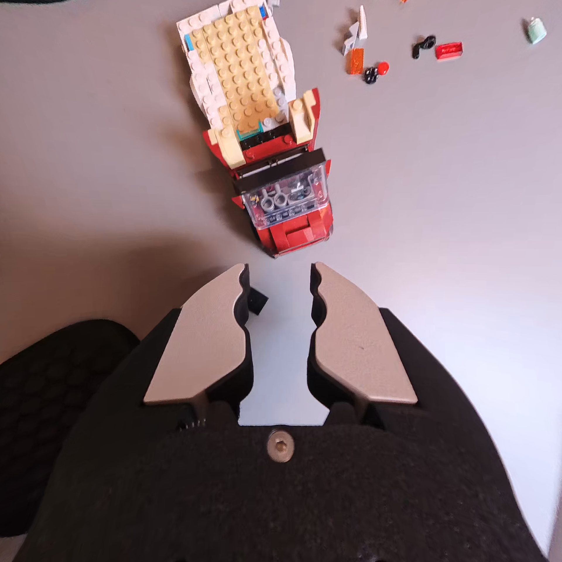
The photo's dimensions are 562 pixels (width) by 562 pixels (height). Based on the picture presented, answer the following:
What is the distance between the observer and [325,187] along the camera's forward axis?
0.447 ft

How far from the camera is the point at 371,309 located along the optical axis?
9.3cm

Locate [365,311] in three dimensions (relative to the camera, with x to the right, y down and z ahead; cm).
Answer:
(3.3, 1.2, 9.2)

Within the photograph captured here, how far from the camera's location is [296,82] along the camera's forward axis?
18.1cm

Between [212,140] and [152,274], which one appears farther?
[152,274]

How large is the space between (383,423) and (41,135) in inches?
11.98

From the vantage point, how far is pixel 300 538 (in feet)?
0.126

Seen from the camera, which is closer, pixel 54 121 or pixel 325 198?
pixel 325 198

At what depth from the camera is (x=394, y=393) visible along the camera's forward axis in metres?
0.064

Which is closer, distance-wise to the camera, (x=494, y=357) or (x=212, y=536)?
(x=212, y=536)

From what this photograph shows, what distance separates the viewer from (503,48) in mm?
170

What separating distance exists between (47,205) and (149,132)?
4.12 inches

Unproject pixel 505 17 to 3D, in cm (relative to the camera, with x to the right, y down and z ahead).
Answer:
(16.2, -19.0, 17.0)

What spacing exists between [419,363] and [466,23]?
0.830ft

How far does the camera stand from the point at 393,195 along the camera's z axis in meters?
0.178

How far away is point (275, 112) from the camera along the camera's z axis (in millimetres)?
161

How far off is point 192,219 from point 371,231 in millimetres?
140

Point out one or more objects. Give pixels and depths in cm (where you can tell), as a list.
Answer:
- half-built camper [258, 121]
- table [91, 152]: 19.2 cm
